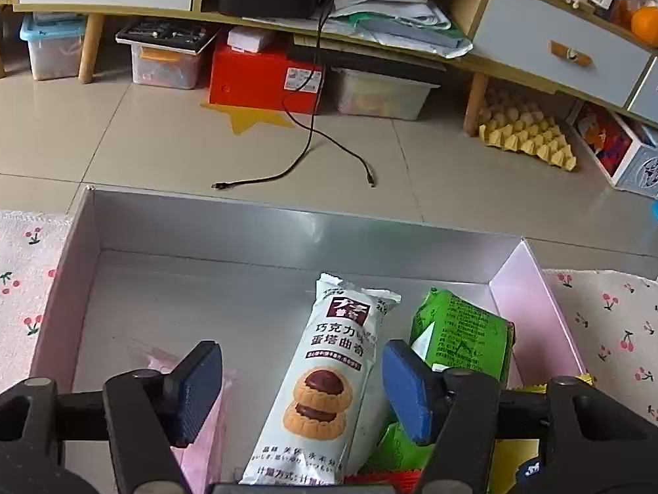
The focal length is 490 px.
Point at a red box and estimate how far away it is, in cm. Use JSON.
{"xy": [245, 79], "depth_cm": 92.2}
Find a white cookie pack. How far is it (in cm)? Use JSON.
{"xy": [307, 435], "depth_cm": 16.6}
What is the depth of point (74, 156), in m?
0.79
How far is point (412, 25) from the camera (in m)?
0.84
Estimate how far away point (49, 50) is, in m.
0.88
